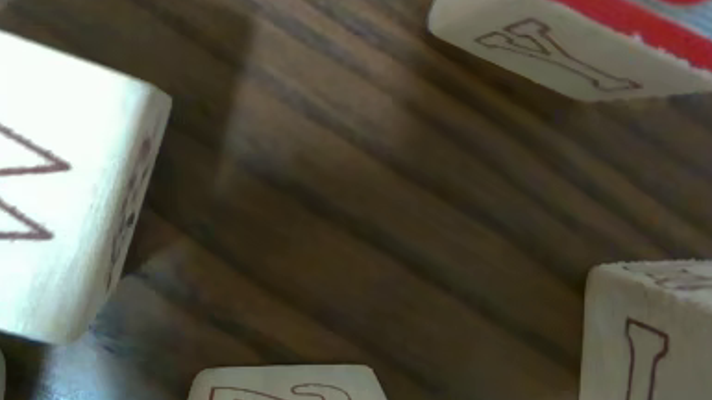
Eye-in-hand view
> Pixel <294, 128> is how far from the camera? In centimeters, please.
Around 9.3 centimeters
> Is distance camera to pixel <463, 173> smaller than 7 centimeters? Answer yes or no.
No
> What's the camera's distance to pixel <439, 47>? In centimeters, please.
Around 9.6 centimeters
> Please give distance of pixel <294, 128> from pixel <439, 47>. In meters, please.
Around 0.025 meters
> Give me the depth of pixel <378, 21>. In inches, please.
Around 3.7 inches
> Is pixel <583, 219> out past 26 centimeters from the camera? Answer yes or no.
No
